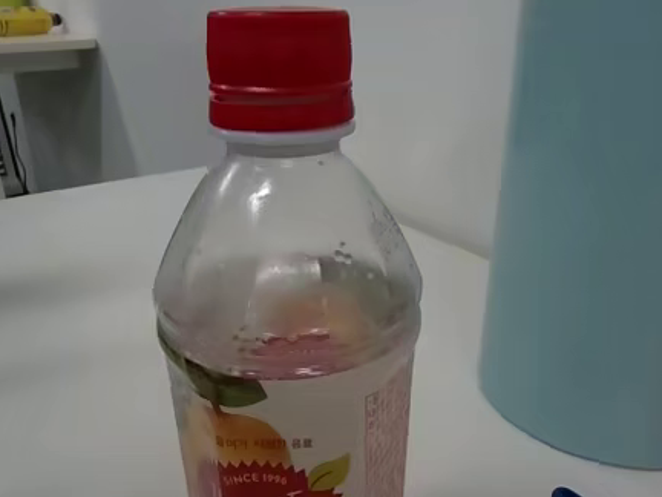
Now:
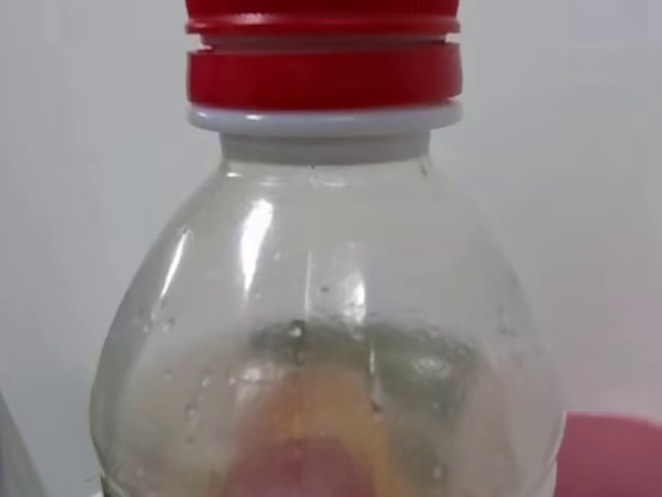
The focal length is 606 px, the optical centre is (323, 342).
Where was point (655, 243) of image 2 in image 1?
out of view
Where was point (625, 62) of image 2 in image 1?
out of view
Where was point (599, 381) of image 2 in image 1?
out of view
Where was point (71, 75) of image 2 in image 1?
out of view
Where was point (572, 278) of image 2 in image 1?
out of view
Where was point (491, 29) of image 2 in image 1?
out of view
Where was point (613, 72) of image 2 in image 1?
out of view
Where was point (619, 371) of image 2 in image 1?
out of view
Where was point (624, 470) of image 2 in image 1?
out of view
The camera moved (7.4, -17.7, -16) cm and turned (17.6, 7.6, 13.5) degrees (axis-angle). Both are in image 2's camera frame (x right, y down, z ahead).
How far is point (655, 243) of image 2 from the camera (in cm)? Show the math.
Same point in image 1: out of view, so can't triangulate
Estimated depth ≈ 38.0 cm
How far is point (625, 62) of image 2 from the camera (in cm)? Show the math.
Same point in image 1: out of view, so can't triangulate
Estimated depth ≈ 36.1 cm
